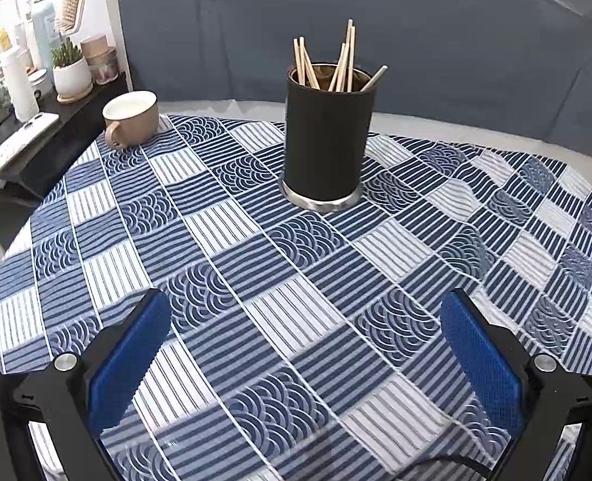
Which is at less depth: the spot at pixel column 453, row 268 or the spot at pixel column 277, row 64? Answer in a sentence. Answer: The spot at pixel column 453, row 268 sits closer.
closer one? the spot at pixel column 196, row 358 / the spot at pixel column 71, row 116
Answer in a sentence. Answer: Pretty sure it's the spot at pixel column 196, row 358.
the depth at the spot at pixel column 380, row 277? Answer in a sentence. Answer: That's 37.0 cm.
